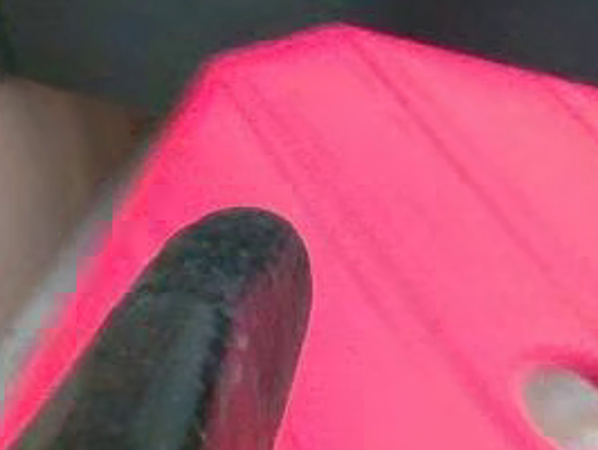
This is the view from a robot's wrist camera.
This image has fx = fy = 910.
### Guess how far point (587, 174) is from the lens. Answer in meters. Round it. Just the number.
0.31

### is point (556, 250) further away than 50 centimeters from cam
no

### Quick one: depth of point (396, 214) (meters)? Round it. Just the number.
0.28

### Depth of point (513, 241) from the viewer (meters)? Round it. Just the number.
0.27

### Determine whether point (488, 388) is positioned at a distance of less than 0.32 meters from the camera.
yes

